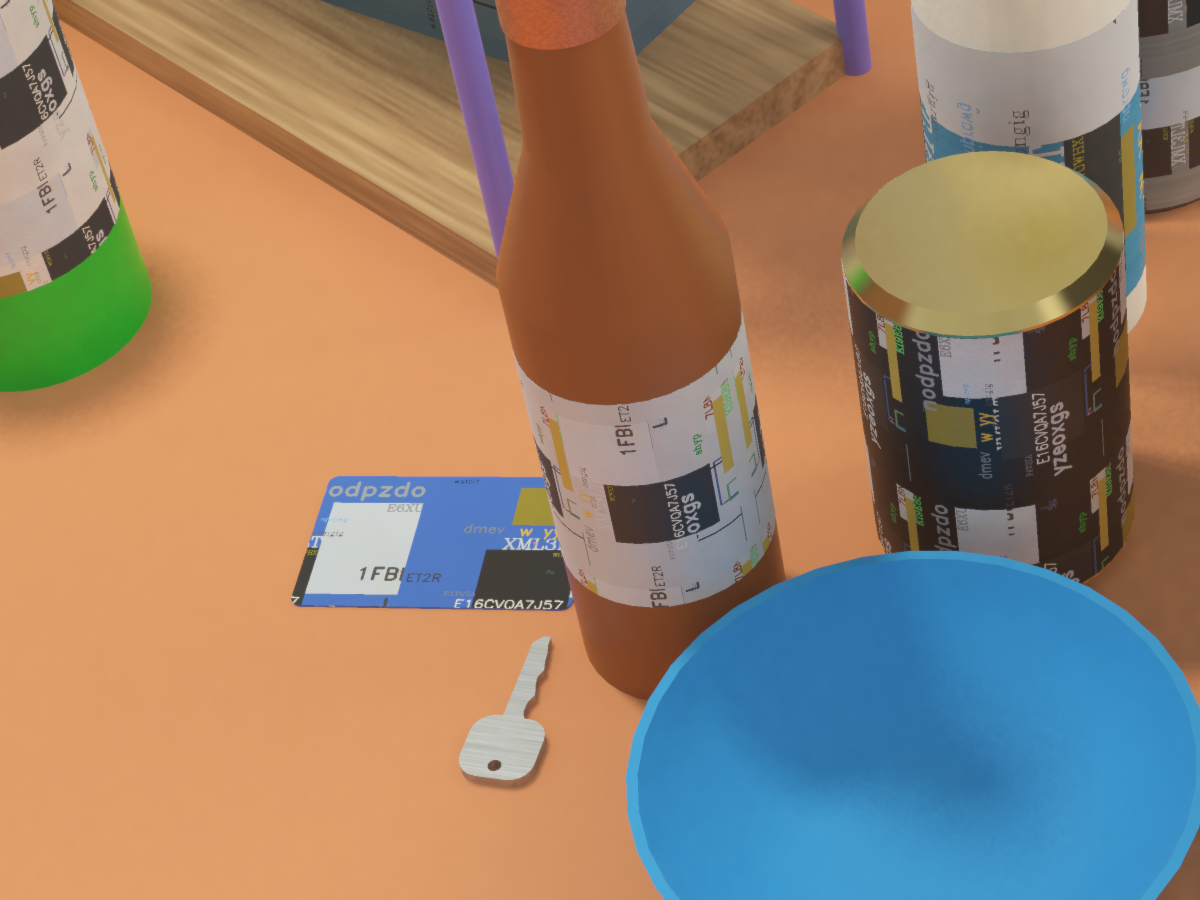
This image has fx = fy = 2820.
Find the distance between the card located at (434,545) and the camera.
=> about 0.85 meters
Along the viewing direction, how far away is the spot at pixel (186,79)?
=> about 1.02 meters
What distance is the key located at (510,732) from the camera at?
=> about 0.78 meters
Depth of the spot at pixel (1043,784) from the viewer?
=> about 0.74 meters
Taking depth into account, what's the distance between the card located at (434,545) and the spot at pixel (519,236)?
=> about 0.17 meters
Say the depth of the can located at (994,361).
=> about 0.72 meters
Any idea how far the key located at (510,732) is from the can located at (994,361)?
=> about 0.17 meters
